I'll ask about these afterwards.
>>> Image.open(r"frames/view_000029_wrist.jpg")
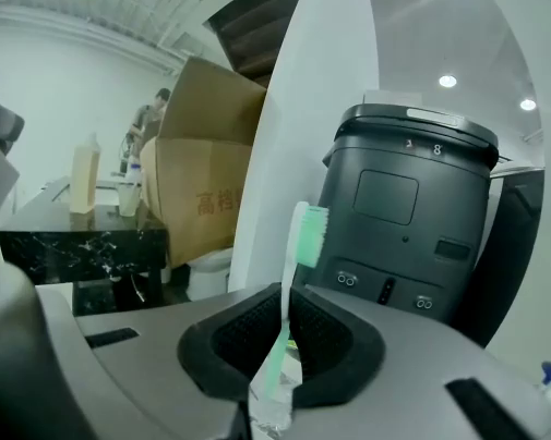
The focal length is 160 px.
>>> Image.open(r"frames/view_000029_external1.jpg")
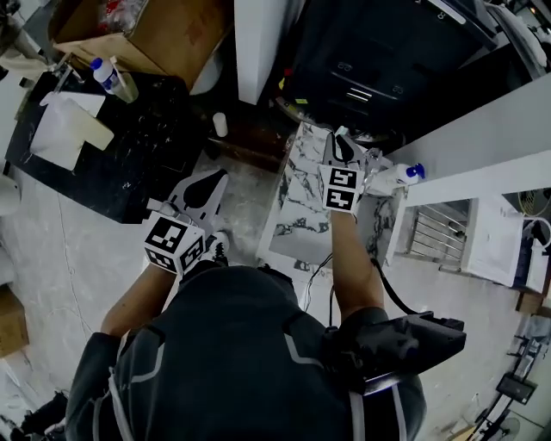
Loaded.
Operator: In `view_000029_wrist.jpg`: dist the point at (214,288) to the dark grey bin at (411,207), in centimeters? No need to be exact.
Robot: 104 cm.
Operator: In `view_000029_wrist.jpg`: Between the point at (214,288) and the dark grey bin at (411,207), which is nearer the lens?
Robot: The dark grey bin at (411,207).
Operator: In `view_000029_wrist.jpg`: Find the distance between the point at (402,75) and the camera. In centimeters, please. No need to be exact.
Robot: 271 cm.
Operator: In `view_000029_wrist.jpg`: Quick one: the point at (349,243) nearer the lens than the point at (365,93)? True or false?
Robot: True.
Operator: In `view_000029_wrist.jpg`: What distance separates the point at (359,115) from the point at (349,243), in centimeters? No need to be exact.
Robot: 36 cm.
